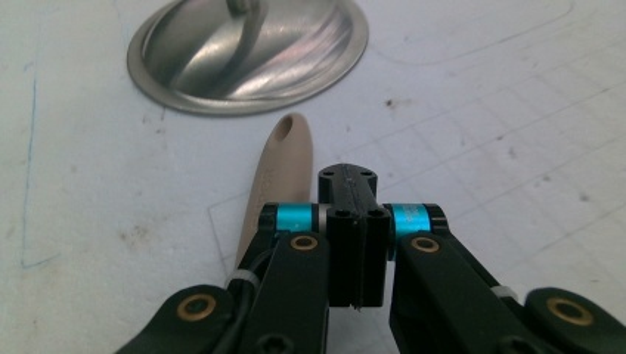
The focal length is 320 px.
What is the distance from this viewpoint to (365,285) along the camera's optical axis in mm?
72

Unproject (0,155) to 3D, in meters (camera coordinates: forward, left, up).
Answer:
(0.154, 0.151, 0.010)

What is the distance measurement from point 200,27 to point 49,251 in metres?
0.143

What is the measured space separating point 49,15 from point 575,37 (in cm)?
34.9

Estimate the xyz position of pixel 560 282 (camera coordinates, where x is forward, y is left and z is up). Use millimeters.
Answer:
(108, -84, -36)

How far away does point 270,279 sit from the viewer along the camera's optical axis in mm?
53

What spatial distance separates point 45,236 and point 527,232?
0.187m

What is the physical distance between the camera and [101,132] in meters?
0.160

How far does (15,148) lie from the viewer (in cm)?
15.6

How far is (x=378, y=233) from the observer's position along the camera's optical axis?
6.9 cm

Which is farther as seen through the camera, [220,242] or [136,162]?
[136,162]

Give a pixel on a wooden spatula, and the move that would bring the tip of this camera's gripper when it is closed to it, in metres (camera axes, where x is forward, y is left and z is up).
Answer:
(279,173), offset (-0.010, 0.020, 0.009)

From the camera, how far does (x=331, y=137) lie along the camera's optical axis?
0.491ft

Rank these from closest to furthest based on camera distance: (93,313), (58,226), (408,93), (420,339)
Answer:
(420,339)
(93,313)
(58,226)
(408,93)

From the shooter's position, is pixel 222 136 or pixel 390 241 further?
pixel 222 136

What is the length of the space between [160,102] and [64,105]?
0.182ft

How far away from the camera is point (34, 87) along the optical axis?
183mm

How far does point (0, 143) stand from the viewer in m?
0.158
